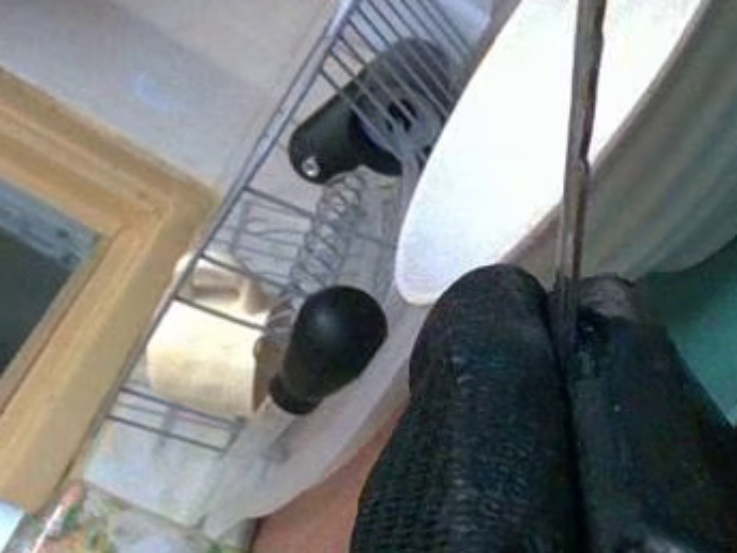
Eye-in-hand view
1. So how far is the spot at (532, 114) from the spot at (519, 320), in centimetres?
24.8
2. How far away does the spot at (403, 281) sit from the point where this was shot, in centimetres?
27.9
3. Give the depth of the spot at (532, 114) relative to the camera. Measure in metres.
0.312
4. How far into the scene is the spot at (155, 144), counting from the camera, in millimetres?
812
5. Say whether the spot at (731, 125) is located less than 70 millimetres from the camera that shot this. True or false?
false
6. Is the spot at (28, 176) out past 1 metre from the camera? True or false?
false
